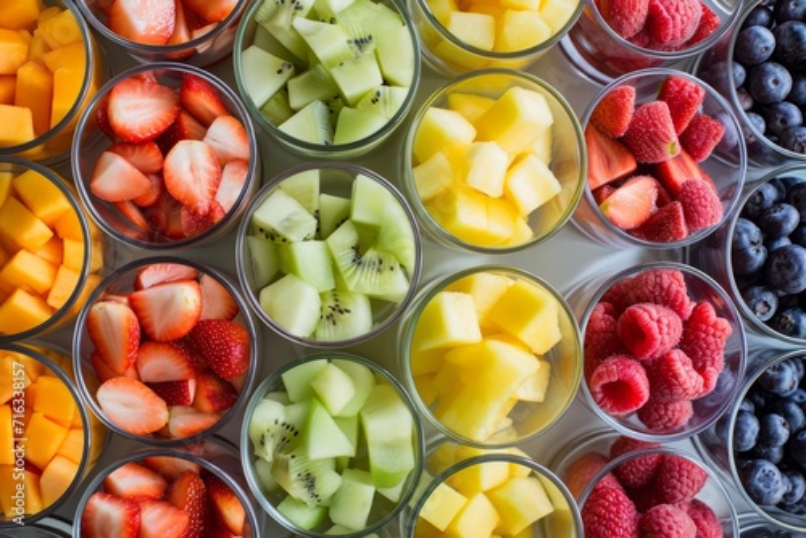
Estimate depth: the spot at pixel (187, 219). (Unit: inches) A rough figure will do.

Approximately 18 inches.

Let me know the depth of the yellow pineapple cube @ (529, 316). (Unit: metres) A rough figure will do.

The yellow pineapple cube @ (529, 316) sits about 0.46 metres away.

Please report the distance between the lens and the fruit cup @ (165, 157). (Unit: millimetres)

Around 470 millimetres.

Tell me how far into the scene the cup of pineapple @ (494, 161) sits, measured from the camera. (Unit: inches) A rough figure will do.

Its depth is about 18 inches.

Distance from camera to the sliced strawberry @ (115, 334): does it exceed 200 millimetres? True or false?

True

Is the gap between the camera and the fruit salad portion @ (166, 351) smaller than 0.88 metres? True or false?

True

